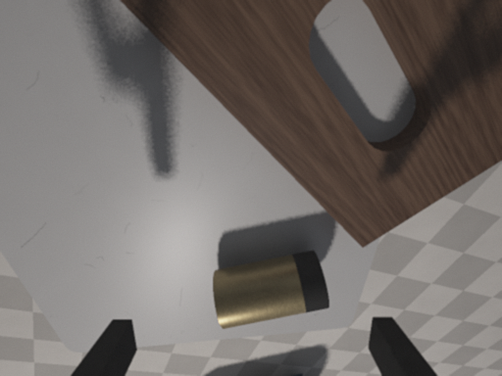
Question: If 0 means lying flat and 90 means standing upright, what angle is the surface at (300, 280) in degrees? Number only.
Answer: 56

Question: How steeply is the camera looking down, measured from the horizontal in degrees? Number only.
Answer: 58

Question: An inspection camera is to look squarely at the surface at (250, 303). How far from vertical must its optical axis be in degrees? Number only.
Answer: 34

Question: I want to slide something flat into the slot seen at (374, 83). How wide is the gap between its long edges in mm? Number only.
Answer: 29

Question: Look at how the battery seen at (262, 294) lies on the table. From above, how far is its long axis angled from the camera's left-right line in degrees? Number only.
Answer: 11

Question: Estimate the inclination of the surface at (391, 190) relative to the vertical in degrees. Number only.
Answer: 90

